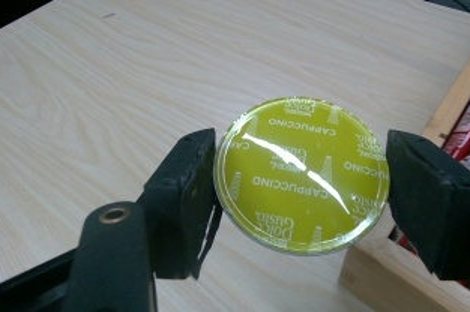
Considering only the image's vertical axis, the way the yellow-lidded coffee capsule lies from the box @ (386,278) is up.
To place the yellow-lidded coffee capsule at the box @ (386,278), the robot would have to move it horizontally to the right in the image.
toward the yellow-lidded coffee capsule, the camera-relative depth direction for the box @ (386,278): closer
